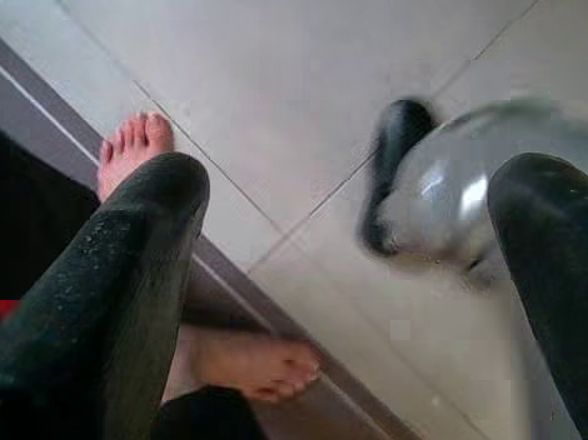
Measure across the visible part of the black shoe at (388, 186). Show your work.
Physical size ≈ 18.8 cm
Opposite edges: (369, 247), (415, 101)
Size in pixels = √((415 - 369)² + (247 - 101)²) = 153 px
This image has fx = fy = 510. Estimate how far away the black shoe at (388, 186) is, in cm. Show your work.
Distance = focal length × physical size / size in pixels = 510 × 18.8 / 153 = 62.7 cm
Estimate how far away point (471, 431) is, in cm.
65.2
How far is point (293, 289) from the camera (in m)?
0.65
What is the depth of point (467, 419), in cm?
65.0
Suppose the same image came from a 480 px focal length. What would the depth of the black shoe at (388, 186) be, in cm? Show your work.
Distance = focal length × physical size / size in pixels = 480 × 18.8 / 153 = 59.0 cm
